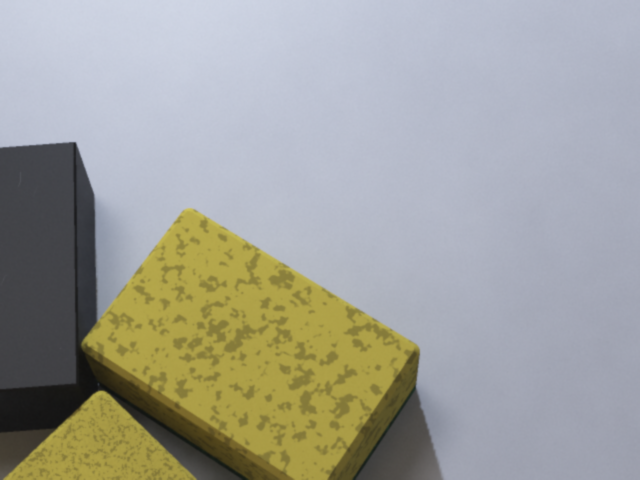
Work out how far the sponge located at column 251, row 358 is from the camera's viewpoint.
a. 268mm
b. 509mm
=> b. 509mm
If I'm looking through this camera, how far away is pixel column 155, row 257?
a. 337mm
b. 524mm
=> b. 524mm
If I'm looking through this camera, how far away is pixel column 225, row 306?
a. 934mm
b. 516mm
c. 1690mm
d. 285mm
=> b. 516mm
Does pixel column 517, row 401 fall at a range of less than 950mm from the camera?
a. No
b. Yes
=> b. Yes
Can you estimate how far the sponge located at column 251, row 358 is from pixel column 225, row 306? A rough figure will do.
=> 20mm
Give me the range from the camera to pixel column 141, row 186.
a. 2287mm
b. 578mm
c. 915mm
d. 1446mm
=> b. 578mm
